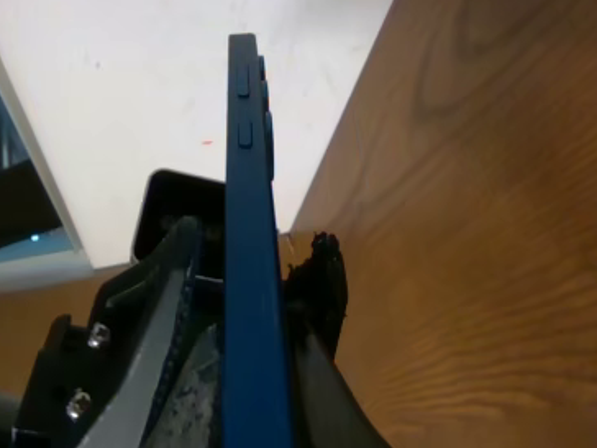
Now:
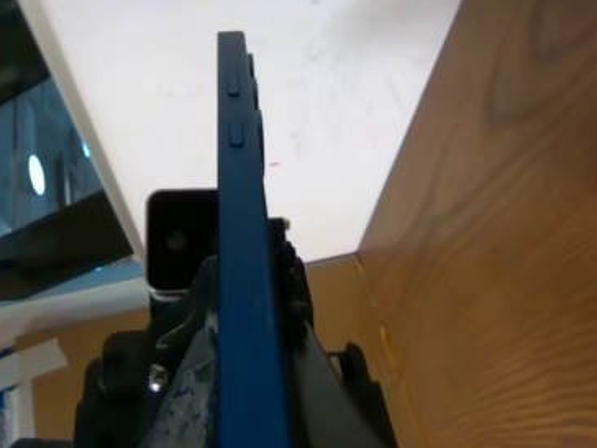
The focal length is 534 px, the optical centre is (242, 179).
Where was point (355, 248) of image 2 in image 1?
[288, 229]
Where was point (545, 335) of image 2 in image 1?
[455, 321]
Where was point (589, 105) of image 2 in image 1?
[506, 104]
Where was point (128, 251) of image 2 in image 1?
[57, 223]
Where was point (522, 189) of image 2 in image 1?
[442, 181]
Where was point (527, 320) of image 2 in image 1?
[439, 306]
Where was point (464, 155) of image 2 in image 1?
[393, 144]
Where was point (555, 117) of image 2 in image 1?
[475, 112]
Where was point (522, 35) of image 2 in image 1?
[451, 29]
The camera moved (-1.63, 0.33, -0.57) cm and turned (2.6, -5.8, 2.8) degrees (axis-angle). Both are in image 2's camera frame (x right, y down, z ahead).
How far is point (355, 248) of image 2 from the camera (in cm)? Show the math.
In image 1: (288, 229)
Lens distortion: small
With the camera's turn undone = (288, 229) rotated by (-2.6, 5.8, -2.8) degrees = (347, 251)
Shift in x = 347 - 355 = -8 px, too small to triangulate
Estimated depth: about 93.1 cm
